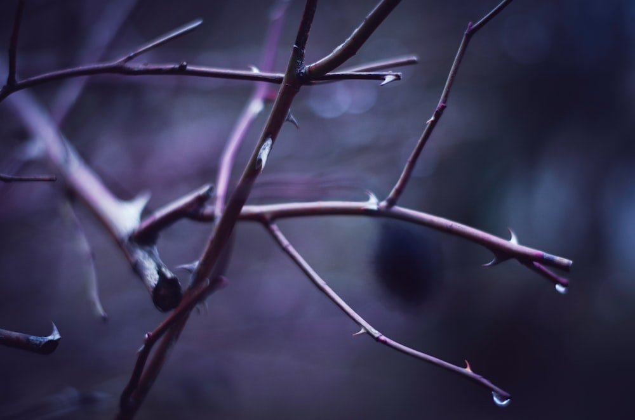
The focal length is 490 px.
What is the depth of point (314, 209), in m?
0.148
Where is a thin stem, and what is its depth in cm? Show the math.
Location: (406, 216)
Edge pixels: (246, 206), (571, 262)
Size in pixels = √((571 − 246)² + (262 − 206)²) = 330 px
Physical size ≈ 9.4 cm
Distance = focal length × physical size / size in pixels = 490 × 9.4 / 330 = 14.0 cm
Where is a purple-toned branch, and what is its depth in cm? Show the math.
Location: (365, 324)
Edge pixels: (264, 223), (508, 398)
Size in pixels = √((508 − 264)² + (398 − 223)²) = 300 px
Physical size ≈ 7.9 cm
Distance = focal length × physical size / size in pixels = 490 × 7.9 / 300 = 12.9 cm
